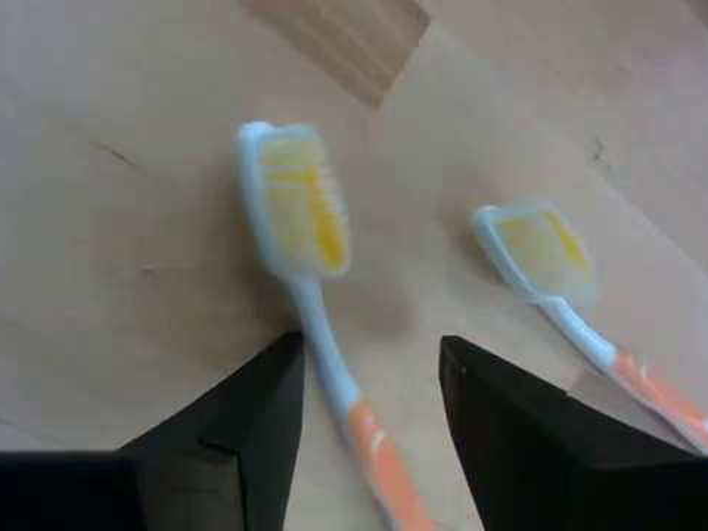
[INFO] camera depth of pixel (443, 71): 99 millimeters
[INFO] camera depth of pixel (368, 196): 101 millimeters
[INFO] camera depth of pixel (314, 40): 89 millimeters
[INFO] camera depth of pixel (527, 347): 129 millimeters
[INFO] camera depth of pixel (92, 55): 77 millimeters
